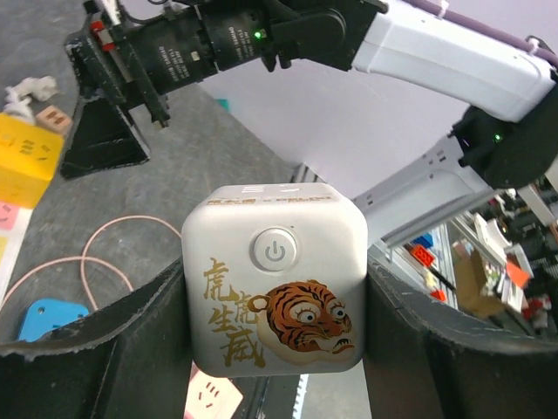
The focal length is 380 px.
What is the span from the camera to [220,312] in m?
0.113

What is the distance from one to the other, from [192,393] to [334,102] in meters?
0.586

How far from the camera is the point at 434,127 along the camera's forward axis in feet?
2.439

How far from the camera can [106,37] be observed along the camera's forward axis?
0.265m

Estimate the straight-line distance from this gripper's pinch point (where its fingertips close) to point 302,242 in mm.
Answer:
41

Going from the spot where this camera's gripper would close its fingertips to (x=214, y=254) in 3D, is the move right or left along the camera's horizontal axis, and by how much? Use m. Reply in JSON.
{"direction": "left", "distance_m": 0.018}

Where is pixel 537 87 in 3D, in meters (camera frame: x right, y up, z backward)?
(0.229, 0.108, -0.328)

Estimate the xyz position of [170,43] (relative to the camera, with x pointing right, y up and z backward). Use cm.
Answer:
(-8.5, 13.0, -29.6)

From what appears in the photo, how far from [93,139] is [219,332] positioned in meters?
0.239

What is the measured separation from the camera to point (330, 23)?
27.7 centimetres

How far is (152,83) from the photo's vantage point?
307 mm

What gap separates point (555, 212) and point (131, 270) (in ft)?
3.127

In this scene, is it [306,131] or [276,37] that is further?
[306,131]

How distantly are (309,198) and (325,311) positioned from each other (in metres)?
0.034

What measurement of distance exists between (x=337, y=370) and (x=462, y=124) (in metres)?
0.381

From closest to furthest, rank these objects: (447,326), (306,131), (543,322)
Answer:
(447,326) → (306,131) → (543,322)

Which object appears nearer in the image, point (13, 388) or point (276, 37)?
point (13, 388)

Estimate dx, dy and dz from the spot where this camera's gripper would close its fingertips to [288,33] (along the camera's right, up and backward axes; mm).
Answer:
(8, 152, -136)

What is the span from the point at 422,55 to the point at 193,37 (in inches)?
7.40

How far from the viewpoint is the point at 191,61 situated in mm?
305

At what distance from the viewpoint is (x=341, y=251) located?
0.112 meters

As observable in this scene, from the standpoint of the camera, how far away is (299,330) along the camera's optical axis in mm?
114

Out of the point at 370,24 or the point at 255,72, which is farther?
the point at 255,72

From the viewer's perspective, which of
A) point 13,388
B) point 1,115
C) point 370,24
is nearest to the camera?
point 13,388

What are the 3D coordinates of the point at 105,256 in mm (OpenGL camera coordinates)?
(-207, -56, -448)

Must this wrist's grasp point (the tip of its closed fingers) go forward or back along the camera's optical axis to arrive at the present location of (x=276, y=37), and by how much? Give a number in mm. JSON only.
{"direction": "forward", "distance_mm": 140}

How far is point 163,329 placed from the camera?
94mm
